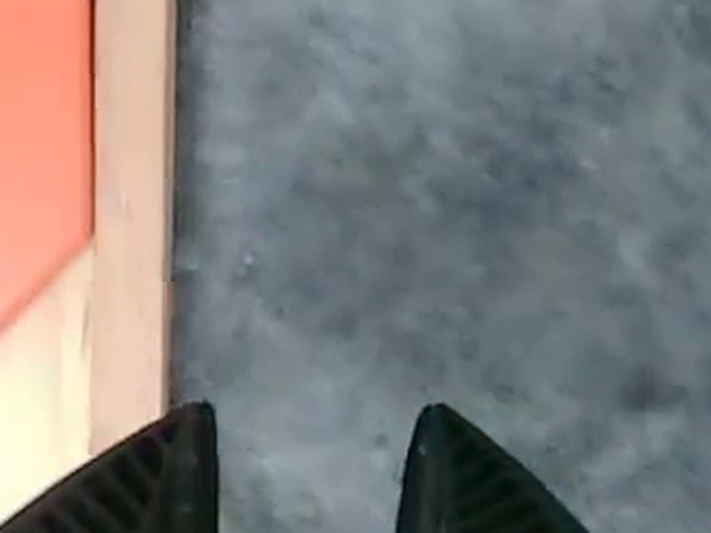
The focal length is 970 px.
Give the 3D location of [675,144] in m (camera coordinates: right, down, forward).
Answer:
(0.047, -0.018, 0.148)

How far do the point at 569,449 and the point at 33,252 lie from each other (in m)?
0.09

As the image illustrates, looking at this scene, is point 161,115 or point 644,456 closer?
point 161,115

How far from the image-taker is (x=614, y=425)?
153 mm

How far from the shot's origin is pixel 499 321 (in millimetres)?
150

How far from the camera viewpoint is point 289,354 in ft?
0.49

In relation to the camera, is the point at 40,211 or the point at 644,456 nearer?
the point at 40,211

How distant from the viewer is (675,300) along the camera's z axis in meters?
0.15

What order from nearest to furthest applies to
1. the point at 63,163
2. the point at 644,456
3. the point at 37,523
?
the point at 37,523
the point at 63,163
the point at 644,456

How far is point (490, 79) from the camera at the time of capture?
0.475 ft

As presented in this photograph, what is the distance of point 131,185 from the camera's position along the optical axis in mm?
134

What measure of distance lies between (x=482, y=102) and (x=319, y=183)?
0.03 metres

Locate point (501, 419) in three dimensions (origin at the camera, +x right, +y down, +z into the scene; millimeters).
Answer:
(22, 24, 152)

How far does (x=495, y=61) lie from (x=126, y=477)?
3.10 inches

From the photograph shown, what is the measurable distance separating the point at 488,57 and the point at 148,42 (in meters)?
0.05

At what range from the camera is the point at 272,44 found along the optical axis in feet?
0.47

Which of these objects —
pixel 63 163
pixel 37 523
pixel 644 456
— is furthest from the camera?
pixel 644 456

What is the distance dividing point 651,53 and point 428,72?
32 millimetres

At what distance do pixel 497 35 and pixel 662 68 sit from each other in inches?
0.96

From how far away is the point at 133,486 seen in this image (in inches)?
4.38

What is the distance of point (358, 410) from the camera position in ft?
0.49

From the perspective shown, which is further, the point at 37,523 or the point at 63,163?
the point at 63,163

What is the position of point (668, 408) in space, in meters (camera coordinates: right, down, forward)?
(0.048, 0.022, 0.153)
